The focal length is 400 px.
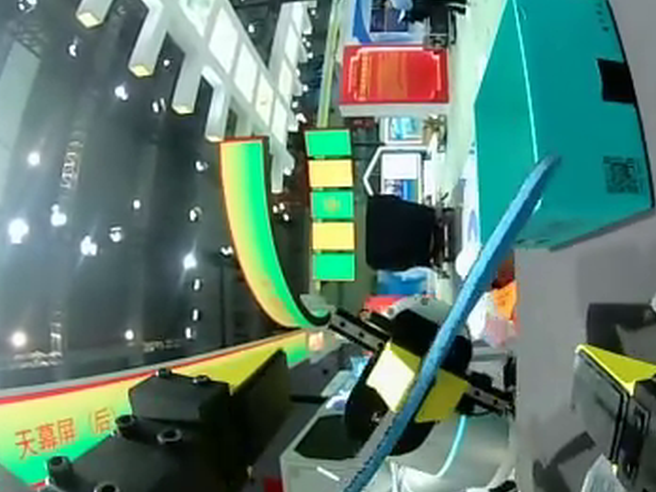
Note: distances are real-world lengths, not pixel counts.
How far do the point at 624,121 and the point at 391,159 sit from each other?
8149mm

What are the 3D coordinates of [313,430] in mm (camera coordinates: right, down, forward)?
(-347, 2843, 5761)

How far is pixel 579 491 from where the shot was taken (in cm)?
45.9

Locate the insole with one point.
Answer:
[447, 328]

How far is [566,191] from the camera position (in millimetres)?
341

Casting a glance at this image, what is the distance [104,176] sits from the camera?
227.60 inches

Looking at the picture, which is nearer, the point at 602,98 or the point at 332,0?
the point at 602,98

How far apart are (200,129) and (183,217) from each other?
1.780 m

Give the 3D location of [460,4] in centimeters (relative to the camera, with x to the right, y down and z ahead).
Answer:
(199.5, -396.6, 542.8)

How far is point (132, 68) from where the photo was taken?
5678 millimetres

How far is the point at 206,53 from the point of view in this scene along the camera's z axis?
6.894 meters

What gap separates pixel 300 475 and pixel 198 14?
7.741m

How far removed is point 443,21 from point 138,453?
773.5 centimetres

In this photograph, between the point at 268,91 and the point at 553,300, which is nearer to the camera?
the point at 553,300

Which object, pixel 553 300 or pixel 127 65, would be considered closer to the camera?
pixel 553 300

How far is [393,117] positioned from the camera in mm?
8006

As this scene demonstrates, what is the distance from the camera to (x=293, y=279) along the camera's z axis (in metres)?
8.961

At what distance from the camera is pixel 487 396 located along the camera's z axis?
0.806ft
